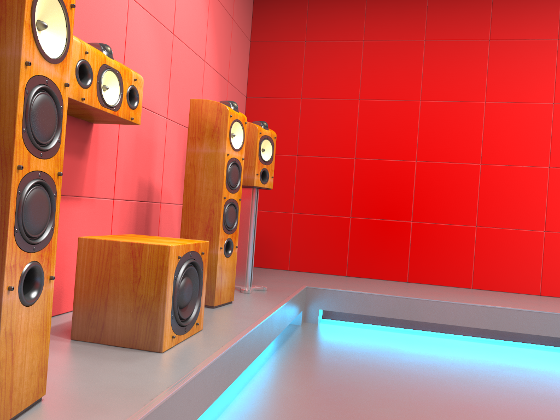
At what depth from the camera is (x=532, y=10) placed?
150 inches

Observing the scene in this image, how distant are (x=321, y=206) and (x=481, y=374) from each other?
201 centimetres

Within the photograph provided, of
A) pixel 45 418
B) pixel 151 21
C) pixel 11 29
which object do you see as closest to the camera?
pixel 11 29

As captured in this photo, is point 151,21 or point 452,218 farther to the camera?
point 452,218

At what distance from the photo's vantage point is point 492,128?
387 cm

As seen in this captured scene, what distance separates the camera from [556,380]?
2460mm

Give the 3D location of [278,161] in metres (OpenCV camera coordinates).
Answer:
(-0.01, -0.42, 4.24)

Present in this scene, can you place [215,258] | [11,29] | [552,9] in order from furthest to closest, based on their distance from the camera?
[552,9], [215,258], [11,29]

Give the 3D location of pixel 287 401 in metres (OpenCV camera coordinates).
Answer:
(0.03, 0.76, 1.93)

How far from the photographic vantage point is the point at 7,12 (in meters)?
0.98

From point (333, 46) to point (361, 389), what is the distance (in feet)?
9.82

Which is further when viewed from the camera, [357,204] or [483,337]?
[357,204]

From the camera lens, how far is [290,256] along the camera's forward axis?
4203mm

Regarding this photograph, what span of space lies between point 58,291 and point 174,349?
0.67 m

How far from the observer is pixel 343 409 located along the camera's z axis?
74.4 inches

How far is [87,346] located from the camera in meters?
1.62

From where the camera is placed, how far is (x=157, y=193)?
281 centimetres

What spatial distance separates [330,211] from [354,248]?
1.21 feet

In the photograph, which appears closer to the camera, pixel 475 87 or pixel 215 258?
pixel 215 258

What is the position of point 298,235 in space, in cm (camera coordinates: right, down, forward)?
(16, 22, 419)

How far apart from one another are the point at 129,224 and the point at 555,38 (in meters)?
3.49

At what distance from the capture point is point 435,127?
13.0 feet

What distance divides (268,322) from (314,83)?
251 centimetres
